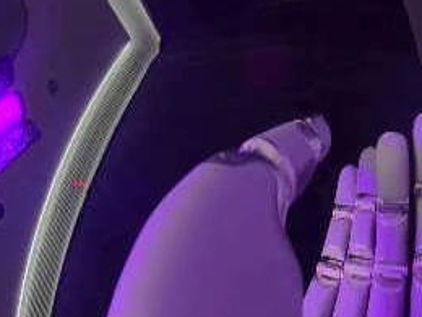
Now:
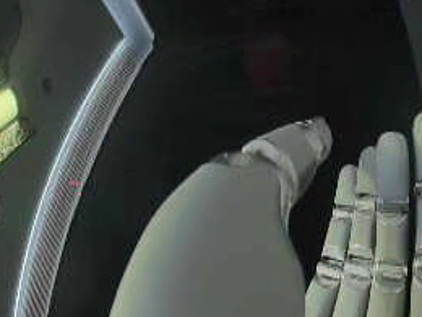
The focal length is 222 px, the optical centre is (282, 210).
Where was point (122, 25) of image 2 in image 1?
[129, 27]
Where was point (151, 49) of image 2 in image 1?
[158, 52]
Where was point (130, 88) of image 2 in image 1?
[136, 90]
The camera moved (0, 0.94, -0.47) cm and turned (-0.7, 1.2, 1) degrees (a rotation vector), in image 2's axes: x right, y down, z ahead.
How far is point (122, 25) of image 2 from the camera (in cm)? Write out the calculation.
Match in image 1: (129, 27)
Lens distortion: too large to triangulate
Depth by eye ≈ 91.2 cm
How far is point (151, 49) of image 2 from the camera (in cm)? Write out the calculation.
Match in image 1: (158, 52)
Lens distortion: too large to triangulate
Depth by eye ≈ 109.1 cm
